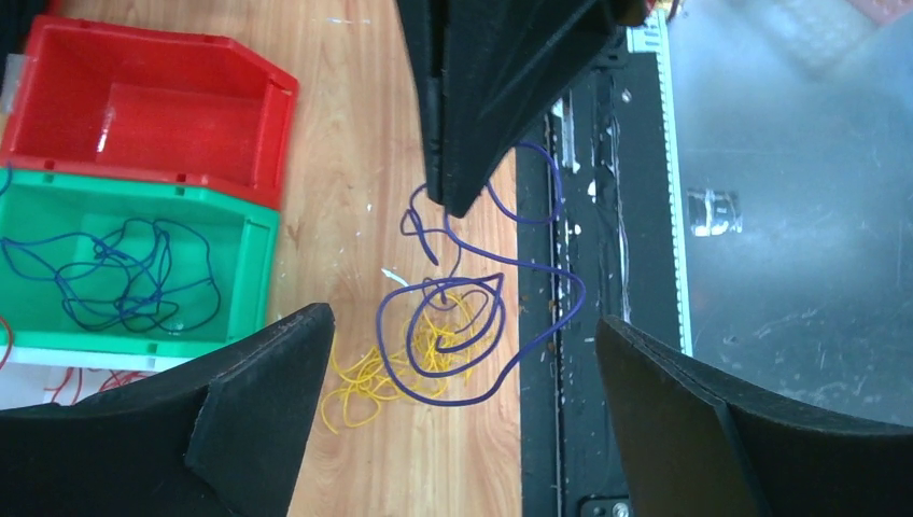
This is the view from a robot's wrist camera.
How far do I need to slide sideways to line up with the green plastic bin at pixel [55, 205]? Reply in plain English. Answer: Should be 12.7 inches left.
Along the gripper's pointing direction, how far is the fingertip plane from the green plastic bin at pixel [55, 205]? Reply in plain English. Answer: Still 7.0 inches.
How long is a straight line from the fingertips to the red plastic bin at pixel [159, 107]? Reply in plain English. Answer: 16.3 inches.
